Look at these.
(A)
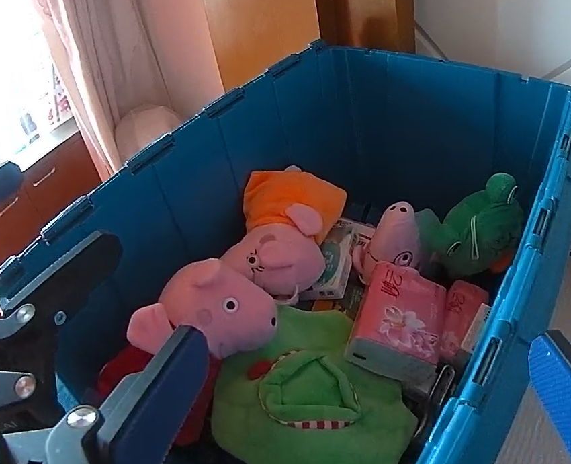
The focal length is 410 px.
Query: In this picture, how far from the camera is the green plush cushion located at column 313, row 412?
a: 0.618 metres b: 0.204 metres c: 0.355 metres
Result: c
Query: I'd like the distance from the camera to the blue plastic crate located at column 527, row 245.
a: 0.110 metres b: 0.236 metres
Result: b
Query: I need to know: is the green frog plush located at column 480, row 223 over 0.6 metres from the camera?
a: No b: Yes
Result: a
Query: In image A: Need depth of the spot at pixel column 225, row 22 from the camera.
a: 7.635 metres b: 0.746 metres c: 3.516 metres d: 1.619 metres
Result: b
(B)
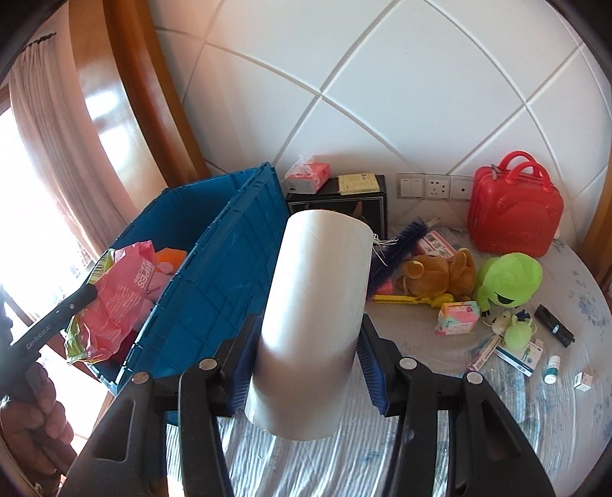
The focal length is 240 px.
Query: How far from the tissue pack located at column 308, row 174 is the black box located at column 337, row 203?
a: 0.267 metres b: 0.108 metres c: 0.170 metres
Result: b
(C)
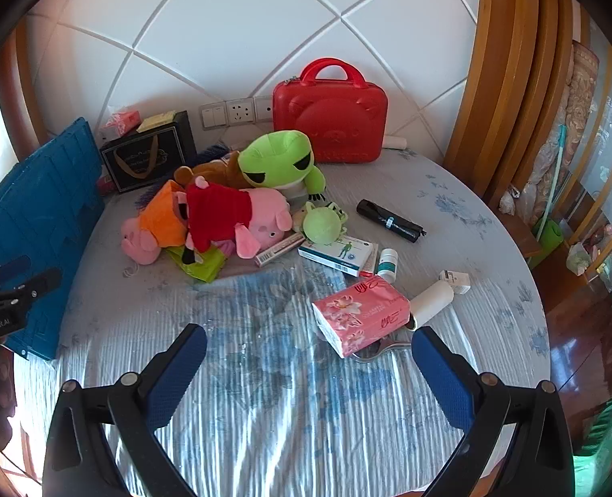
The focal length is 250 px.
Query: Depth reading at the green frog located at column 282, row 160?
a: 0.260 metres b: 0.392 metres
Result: b
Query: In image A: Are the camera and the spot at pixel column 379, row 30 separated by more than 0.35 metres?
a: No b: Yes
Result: b
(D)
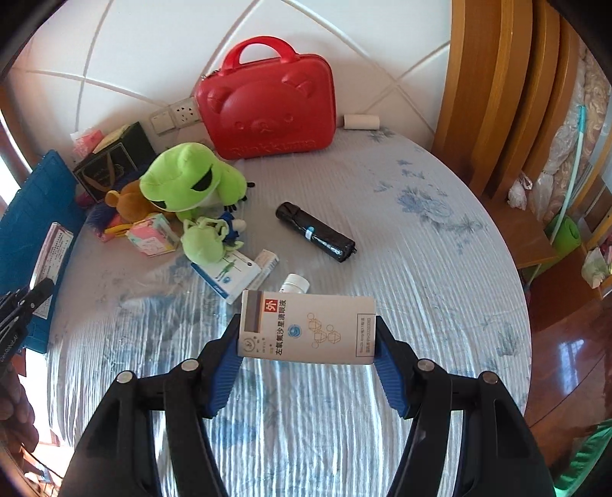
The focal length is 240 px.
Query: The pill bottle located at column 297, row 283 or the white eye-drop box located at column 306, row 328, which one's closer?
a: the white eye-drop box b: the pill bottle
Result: a
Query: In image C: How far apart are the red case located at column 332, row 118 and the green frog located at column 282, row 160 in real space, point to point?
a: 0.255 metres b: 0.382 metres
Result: a
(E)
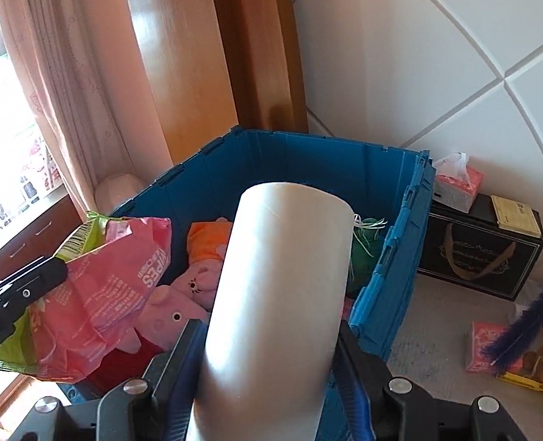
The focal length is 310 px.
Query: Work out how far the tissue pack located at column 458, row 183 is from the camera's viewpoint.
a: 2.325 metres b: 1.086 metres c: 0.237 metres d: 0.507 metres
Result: d
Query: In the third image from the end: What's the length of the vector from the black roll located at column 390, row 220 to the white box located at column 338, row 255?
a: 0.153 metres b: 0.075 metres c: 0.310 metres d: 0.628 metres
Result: a
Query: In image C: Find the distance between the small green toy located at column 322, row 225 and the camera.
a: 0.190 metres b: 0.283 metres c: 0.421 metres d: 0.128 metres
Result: c
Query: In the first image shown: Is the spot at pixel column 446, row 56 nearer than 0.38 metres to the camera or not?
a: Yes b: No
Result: b
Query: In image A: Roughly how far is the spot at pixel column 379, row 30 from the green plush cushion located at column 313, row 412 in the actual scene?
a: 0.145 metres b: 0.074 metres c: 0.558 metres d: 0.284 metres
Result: c
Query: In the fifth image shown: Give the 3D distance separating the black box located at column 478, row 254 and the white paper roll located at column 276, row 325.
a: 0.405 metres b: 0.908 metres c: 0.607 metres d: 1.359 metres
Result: c
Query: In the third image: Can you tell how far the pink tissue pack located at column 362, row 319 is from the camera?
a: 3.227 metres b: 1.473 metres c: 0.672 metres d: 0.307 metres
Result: d
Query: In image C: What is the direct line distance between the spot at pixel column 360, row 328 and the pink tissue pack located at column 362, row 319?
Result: 0.013 metres.
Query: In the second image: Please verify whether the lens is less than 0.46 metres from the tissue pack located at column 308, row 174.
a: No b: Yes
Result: a
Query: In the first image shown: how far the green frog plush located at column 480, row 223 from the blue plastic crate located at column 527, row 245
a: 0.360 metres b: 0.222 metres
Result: b
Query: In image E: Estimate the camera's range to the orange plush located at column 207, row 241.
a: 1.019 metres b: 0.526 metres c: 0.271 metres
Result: b
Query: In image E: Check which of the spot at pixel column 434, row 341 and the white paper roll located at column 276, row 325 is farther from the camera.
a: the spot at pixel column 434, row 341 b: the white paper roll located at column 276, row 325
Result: a
